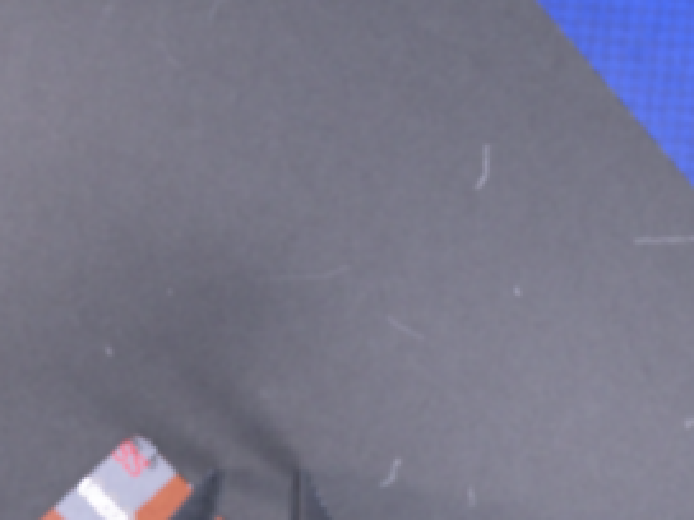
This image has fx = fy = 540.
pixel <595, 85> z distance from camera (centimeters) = 12.9
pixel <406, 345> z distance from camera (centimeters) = 12.9
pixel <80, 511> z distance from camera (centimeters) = 12.5
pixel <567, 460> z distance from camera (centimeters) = 13.4
